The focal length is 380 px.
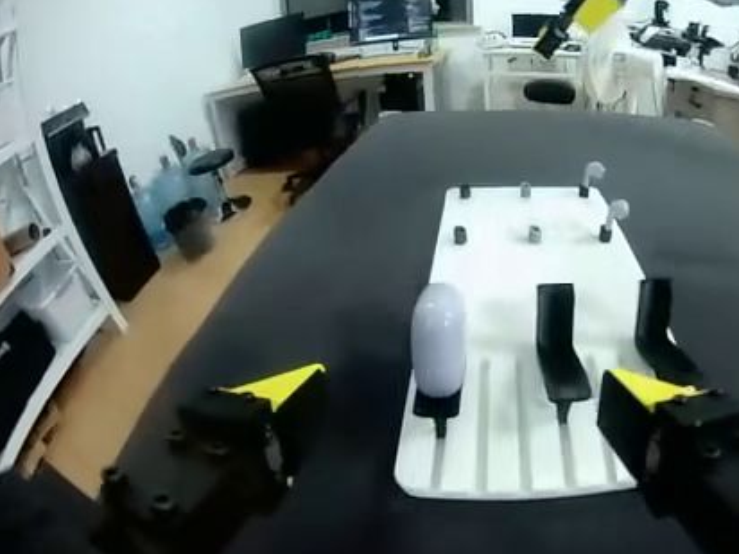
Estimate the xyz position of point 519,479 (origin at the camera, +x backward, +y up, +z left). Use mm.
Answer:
(-140, -92, -60)

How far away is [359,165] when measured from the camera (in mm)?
489

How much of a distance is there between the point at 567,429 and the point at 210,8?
3135 mm

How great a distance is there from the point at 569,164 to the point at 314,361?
372mm

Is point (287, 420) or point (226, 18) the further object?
point (226, 18)

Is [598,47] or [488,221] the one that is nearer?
[488,221]

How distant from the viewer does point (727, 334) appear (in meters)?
0.159

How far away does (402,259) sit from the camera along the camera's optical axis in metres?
0.304

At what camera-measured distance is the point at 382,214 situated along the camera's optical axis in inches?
14.58

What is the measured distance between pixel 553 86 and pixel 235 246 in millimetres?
1908

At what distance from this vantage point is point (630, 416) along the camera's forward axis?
6.6cm

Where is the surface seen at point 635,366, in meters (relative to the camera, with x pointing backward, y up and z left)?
(-0.165, -0.054, -0.141)

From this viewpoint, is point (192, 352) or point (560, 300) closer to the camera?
point (560, 300)

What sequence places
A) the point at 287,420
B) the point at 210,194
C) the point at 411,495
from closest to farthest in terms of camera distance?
1. the point at 287,420
2. the point at 411,495
3. the point at 210,194

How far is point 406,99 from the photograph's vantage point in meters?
2.116

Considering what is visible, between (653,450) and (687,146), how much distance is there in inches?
23.64

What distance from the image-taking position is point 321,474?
0.563 ft

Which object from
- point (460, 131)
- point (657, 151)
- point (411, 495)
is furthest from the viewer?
point (460, 131)

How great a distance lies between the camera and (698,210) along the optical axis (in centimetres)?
26.8

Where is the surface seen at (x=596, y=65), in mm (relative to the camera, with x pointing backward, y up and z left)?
(-902, 678, -696)

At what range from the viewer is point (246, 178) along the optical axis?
2.779 meters

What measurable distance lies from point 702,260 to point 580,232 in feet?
0.368

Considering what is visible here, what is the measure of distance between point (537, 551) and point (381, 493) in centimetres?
7.5
